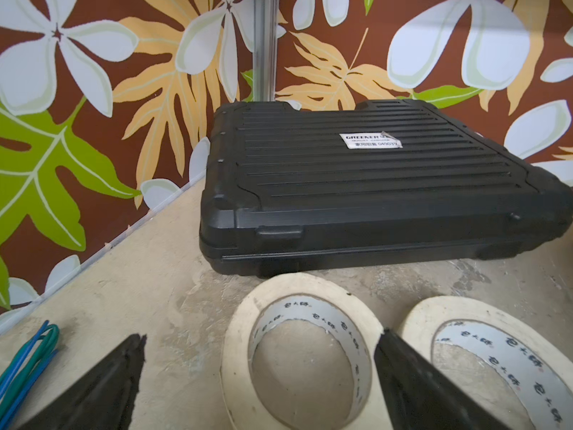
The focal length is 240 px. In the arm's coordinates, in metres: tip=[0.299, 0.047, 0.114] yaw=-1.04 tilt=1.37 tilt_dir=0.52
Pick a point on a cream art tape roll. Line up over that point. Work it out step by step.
Cream art tape roll: at (512, 342)
Going straight down, the gripper lands at: (260, 405)
Error right in the image ≈ 0.176 m
Error up in the image ≈ 0.033 m
Image right, in the arm's axes = (cos(yaw), sin(yaw)) = (cos(-1.04), sin(-1.04)) = (0.506, -0.862)
Image up, in the arm's axes = (-sin(yaw), cos(yaw)) = (0.862, 0.506)
Move = error right × image right + error up × image up = 0.176 × (0.506, -0.862) + 0.033 × (0.862, 0.506) = (0.118, -0.135) m
New position = tip + move = (0.299, 0.047) + (0.118, -0.135) = (0.417, -0.088) m
Length of the move = √(0.118² + (-0.135)²) = 0.179 m
Already lined up (within 0.02 m)? 0.179 ≥ 0.02, so no
